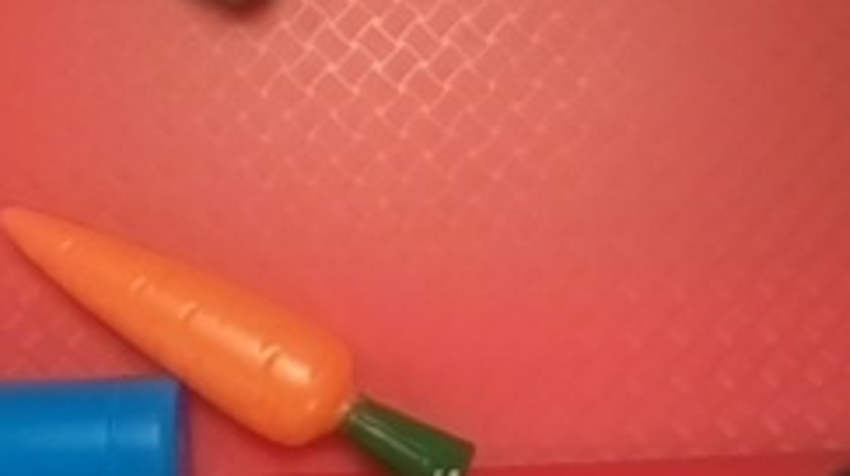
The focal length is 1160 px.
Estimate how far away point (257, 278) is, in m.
0.286
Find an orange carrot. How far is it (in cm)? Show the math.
Location: (264, 362)
Edge pixels: (1, 223), (462, 474)
Apparent size = √((462 − 1)² + (474 − 223)²) = 525 px
True size ≈ 12.4 cm
Depth = focal length × true size / apparent size = 1160 × 12.4 / 525 = 27.4 cm
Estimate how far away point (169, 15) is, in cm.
29.4
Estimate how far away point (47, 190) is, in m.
0.287
